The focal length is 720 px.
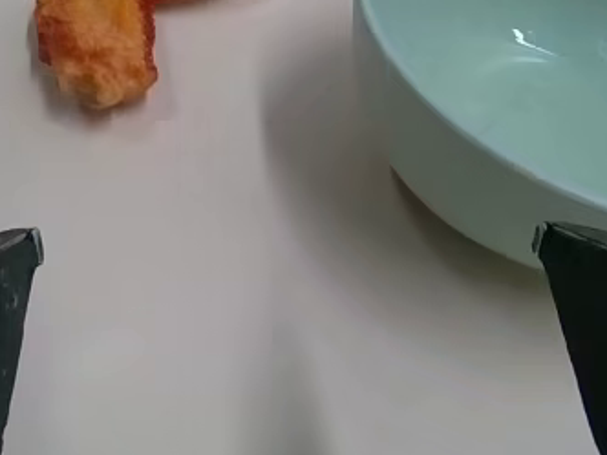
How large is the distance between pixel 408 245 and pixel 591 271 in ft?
0.371

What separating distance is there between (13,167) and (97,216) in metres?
0.030

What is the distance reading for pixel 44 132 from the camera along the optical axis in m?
0.209

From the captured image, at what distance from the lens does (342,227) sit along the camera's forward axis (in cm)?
20.4

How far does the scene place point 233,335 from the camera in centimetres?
17.7

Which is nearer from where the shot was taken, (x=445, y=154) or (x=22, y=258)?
(x=22, y=258)

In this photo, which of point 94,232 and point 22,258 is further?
point 94,232

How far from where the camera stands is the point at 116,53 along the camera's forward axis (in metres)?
0.211

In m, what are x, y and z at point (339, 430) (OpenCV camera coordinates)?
(0.008, 0.046, 0.167)

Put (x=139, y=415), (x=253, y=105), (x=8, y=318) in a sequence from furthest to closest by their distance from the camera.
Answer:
(x=253, y=105) → (x=139, y=415) → (x=8, y=318)

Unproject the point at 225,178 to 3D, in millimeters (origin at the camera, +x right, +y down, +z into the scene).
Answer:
(-23, -14, 208)

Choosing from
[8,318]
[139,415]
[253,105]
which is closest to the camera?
[8,318]

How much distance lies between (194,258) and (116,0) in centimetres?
9.2

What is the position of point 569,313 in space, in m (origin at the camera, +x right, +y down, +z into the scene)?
(0.034, 0.011, 0.096)

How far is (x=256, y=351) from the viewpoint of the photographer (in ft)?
0.575

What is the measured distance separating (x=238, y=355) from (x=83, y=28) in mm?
111

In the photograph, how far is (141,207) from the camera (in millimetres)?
197

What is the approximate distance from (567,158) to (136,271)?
133mm

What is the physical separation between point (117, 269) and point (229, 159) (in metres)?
0.050

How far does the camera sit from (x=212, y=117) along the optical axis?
0.222 meters

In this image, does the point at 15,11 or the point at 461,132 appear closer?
the point at 461,132

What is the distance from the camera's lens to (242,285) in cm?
18.6

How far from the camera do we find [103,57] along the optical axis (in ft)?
0.685
